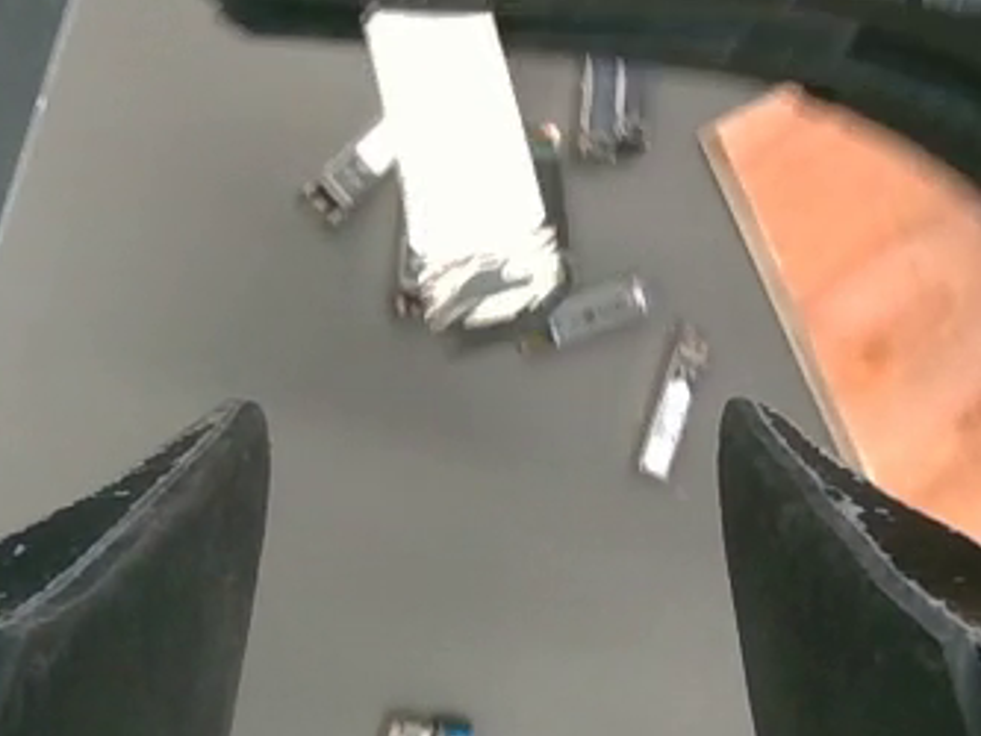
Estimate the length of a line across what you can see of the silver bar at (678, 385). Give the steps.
Physical span ≈ 5.7 cm
Edges: (649, 474), (696, 331)
Span in pixels = √((696 - 649)² + (474 - 331)²) = 151 px
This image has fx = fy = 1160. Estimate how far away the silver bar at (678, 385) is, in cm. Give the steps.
Distance = focal length · physical span / span in pixels = 1160 · 5.7 / 151 = 43.8 cm
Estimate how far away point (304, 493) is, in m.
0.37
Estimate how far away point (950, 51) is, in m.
0.14
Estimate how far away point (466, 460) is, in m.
0.39
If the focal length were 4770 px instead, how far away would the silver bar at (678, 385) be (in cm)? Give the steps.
Distance = focal length · physical span / span in pixels = 4770 · 5.7 / 151 = 180.1 cm
